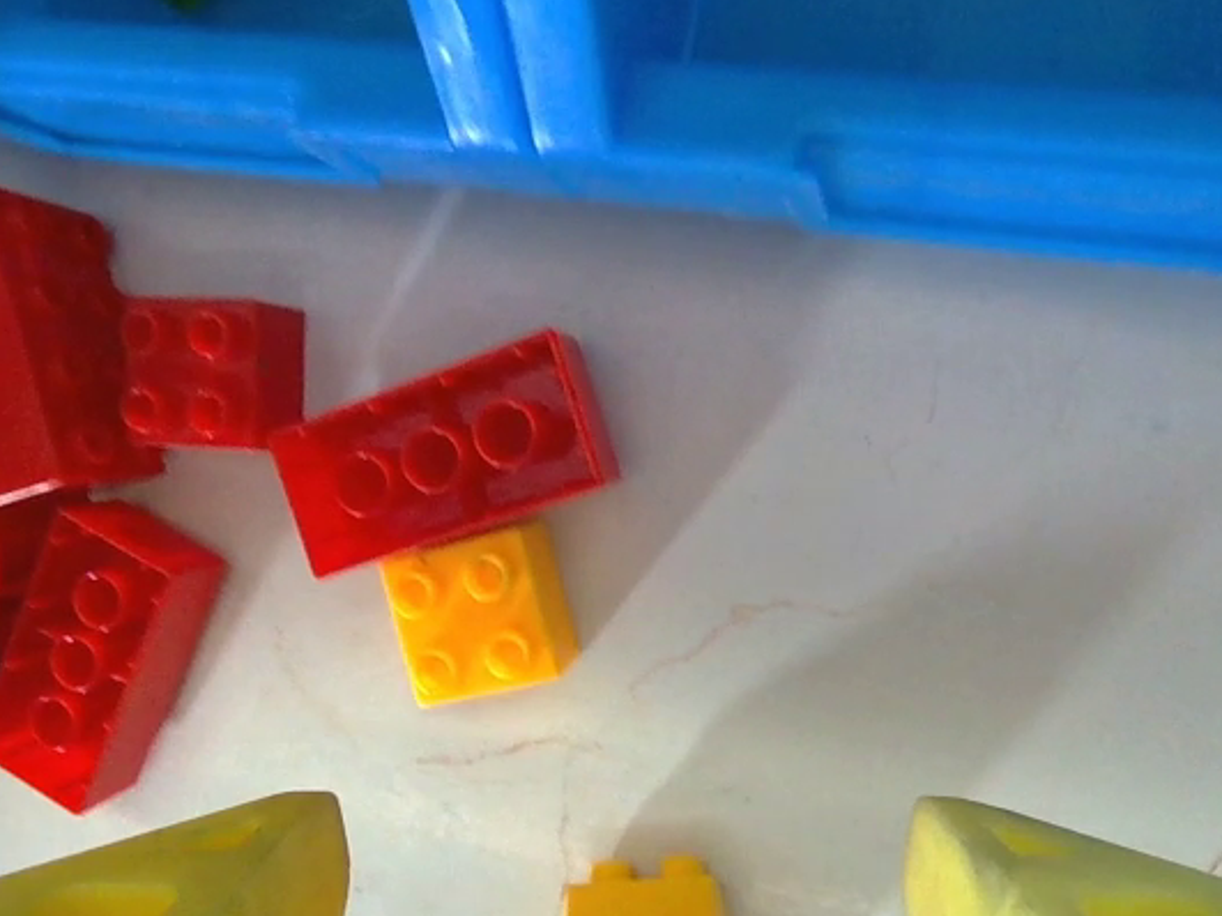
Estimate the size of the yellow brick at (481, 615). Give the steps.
Real span ≈ 3.5 cm
Edge pixels: (398, 637), (563, 595)
Span in the image = √((563 - 398)² + (637 - 595)²) = 170 px
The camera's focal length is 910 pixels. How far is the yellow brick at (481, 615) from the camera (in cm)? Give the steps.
Distance = focal length · real span / span in the image = 910 · 3.5 / 170 = 18.7 cm
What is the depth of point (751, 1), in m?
0.173
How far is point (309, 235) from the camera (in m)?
0.201
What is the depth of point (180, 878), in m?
0.072
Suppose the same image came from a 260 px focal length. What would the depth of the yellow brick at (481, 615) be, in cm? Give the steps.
Distance = focal length · real span / span in the image = 260 · 3.5 / 170 = 5.4 cm
